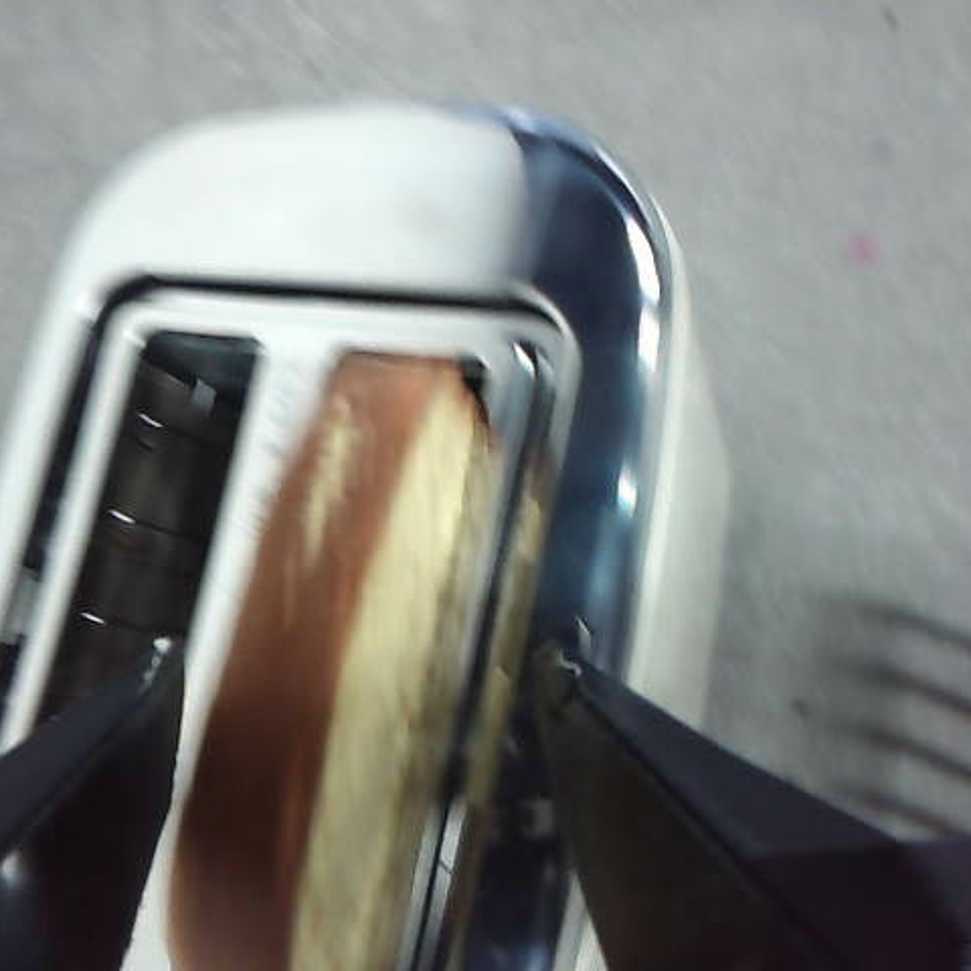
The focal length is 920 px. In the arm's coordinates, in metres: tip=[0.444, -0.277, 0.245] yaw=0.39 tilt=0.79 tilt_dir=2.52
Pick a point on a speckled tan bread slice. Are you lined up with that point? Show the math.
Speckled tan bread slice: pixel (346, 670)
Spot straight below the gripper: (471, 690)
Offset right in the picture ≈ -0.020 m
Offset up in the picture ≈ 0.003 m
Picture right, in the arm's axes = (cos(yaw), sin(yaw)) = (cos(0.39), sin(0.39)) = (0.925, 0.380)
Picture up, in the arm's axes = (-sin(yaw), cos(yaw)) = (-0.380, 0.925)
Move = offset right · picture right + offset up · picture up = -0.020 · (0.925, 0.380) + 0.003 · (-0.380, 0.925) = (-0.020, -0.005) m
New position = tip + move = (0.444, -0.277) + (-0.020, -0.005) = (0.424, -0.282) m
Distance to move = √((-0.020)² + (-0.005)²) = 0.021 m
Lined up (within 0.02 m)? 0.021 ≥ 0.02, so no
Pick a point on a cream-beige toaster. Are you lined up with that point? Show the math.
Cream-beige toaster: pixel (308, 203)
Spot straight below the gripper: (471, 690)
Offset right in the picture ≈ -0.032 m
Offset up in the picture ≈ 0.109 m
Picture right, in the arm's axes = (cos(yaw), sin(yaw)) = (cos(0.39), sin(0.39)) = (0.925, 0.380)
Picture up, in the arm's axes = (-sin(yaw), cos(yaw)) = (-0.380, 0.925)
Move = offset right · picture right + offset up · picture up = -0.032 · (0.925, 0.380) + 0.109 · (-0.380, 0.925) = (-0.071, 0.089) m
New position = tip + move = (0.444, -0.277) + (-0.071, 0.089) = (0.373, -0.188) m
Distance to move = √((-0.071)² + 0.089²) = 0.114 m
Lined up (within 0.02 m)? 0.114 ≥ 0.02, so no
